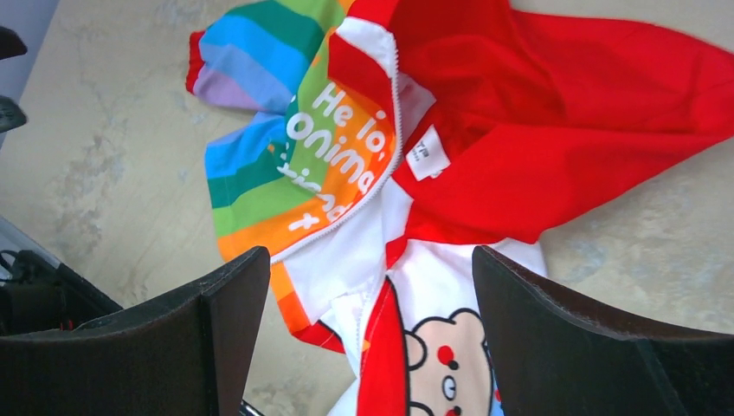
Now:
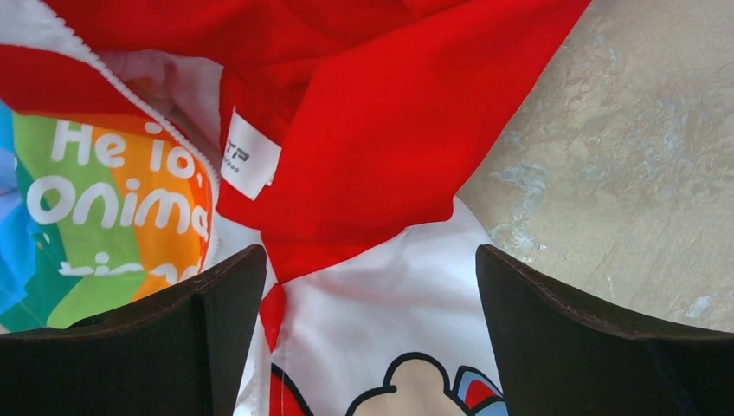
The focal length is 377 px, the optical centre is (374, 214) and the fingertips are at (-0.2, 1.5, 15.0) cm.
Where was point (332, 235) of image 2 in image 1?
[454, 223]
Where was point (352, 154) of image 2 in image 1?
[493, 181]
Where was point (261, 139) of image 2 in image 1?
[440, 149]
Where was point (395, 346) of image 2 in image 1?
[464, 301]
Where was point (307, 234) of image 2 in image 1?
[441, 215]
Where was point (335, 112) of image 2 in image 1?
[495, 154]
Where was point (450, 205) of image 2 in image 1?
[535, 239]
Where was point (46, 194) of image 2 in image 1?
[299, 122]
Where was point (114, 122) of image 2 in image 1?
[363, 102]
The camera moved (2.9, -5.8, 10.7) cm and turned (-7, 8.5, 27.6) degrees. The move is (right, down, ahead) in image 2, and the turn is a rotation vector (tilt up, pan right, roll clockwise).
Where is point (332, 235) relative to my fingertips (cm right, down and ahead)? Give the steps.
In image 1: (454, 223)
Lens distortion: small
Without the rotation = (454, 223) rotated by (7, -8.5, -27.6) degrees = (384, 154)
Shift in y = 154 - 235 = -81 px
Pixels from centre = 154 - 214 = -60 px
Depth = (focal length × move down - pixels from centre × move ahead) / shift = (377 × (-5.8) - (-60) × 10.7) / (-81) = (-2186.6 - (-642)) / (-81) = -1544.6 / (-81) = 19.1 cm
Right of the camera = (x - centre x) × depth / focal length = (332 - 374) × 19.1 / 377 = -2.1 cm
Down from the camera = (y - centre y) × depth / focal length = (235 - 214) × 19.1 / 377 = 1.1 cm
Offset = (right, down, depth) - fingertips = (-2.1, 1.1, 19.1) - (-0.2, 1.5, 15.0) = (-1.9, -0.4, 4.1) cm
Would closing now pinch that exact spot? no
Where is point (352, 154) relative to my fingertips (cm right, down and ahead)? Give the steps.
In image 1: (493, 181)
Lens distortion: small
Without the rotation = (493, 181) rotated by (7, -8.5, -27.6) degrees = (399, 99)
Shift in y = 99 - 154 = -55 px
Pixels from centre = 99 - 214 = -115 px
Depth = (focal length × move down - pixels from centre × move ahead) / shift = (377 × (-5.8) - (-115) × 10.7) / (-55) = (-2186.6 - (-1230.5)) / (-55) = -956.1 / (-55) = 17.4 cm
Right of the camera = (x - centre x) × depth / focal length = (352 - 374) × 17.4 / 377 = -1.0 cm
Down from the camera = (y - centre y) × depth / focal length = (154 - 214) × 17.4 / 377 = -2.8 cm
Offset = (right, down, depth) - fingertips = (-1.0, -2.8, 17.4) - (-0.2, 1.5, 15.0) = (-0.8, -4.3, 2.4) cm
Would closing now pinch that exact spot? no
